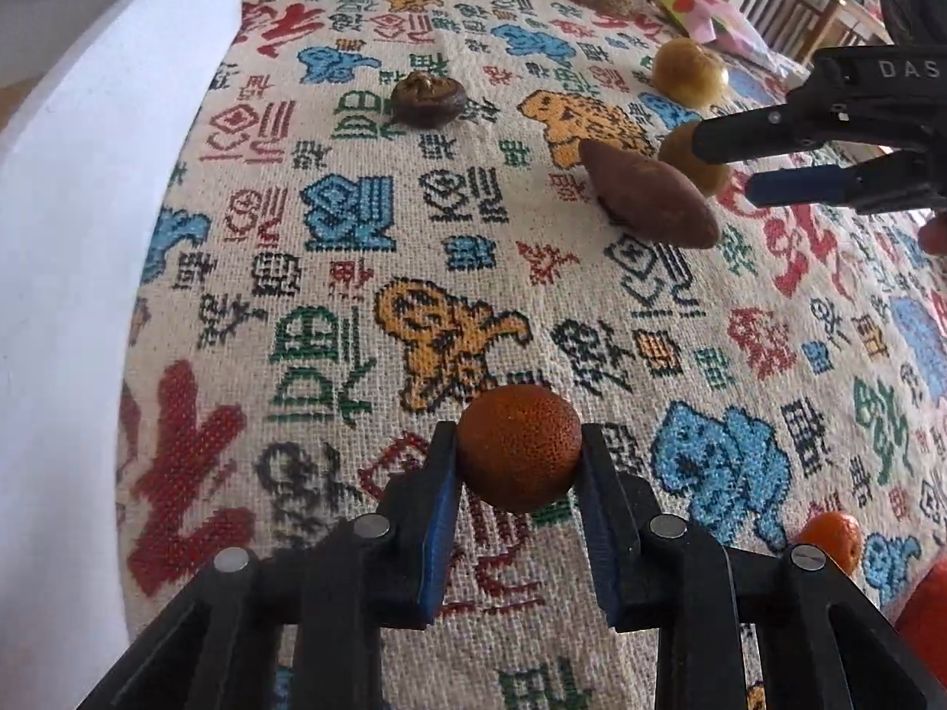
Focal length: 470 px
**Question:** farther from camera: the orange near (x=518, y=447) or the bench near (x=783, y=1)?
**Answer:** The bench.

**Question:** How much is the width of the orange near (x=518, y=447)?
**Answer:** 1.1 inches.

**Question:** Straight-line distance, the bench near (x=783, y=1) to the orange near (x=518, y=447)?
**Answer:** 95.6 inches.

